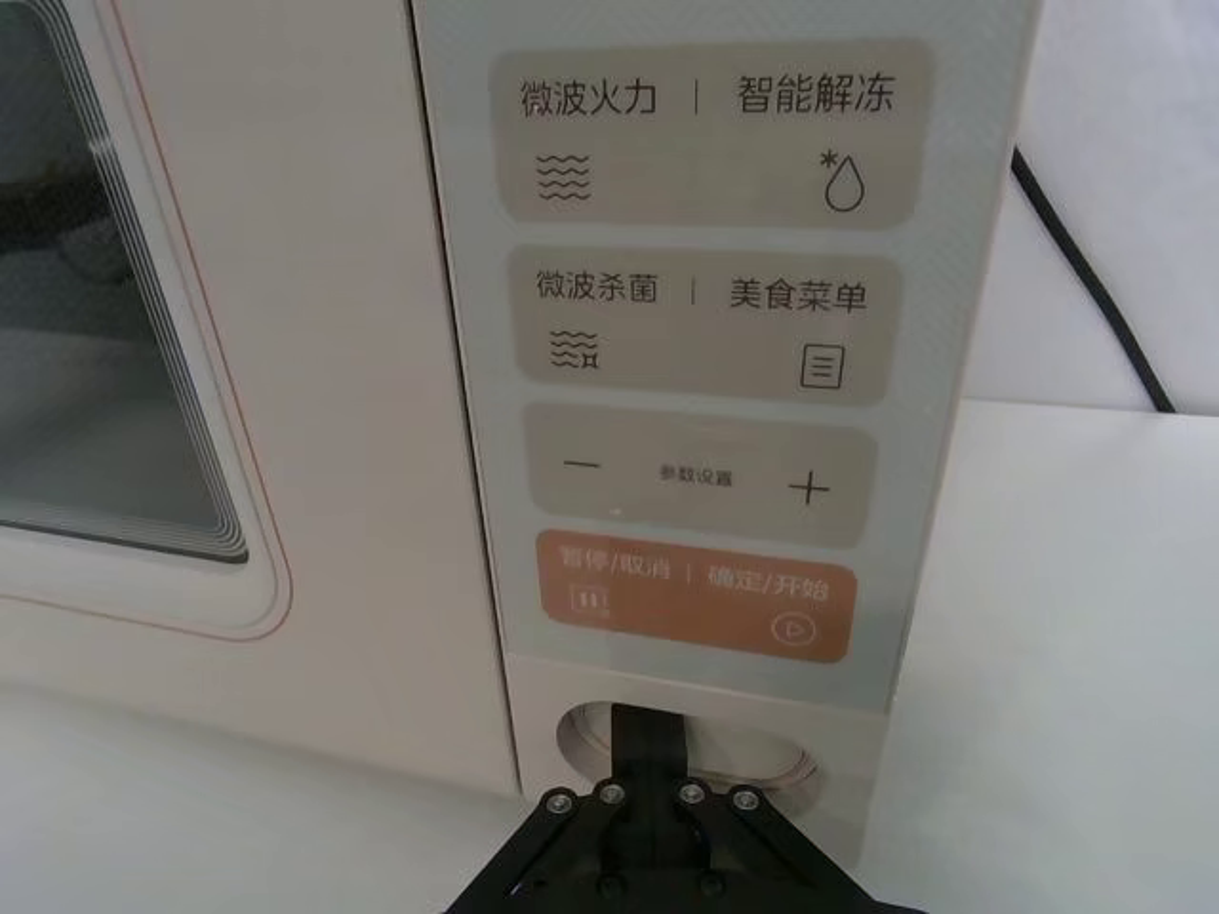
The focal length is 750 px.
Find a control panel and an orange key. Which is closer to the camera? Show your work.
Control panel: pixel (696, 381), depth ≈ 11.7 cm
Orange key: pixel (699, 596), depth ≈ 13.8 cm
Comparison: 11.7 < 13.8
Answer: control panel
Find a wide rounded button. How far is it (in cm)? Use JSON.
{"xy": [762, 749], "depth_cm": 16.4}
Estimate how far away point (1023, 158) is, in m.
0.348
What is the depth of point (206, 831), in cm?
20.1
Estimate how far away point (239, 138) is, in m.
0.119
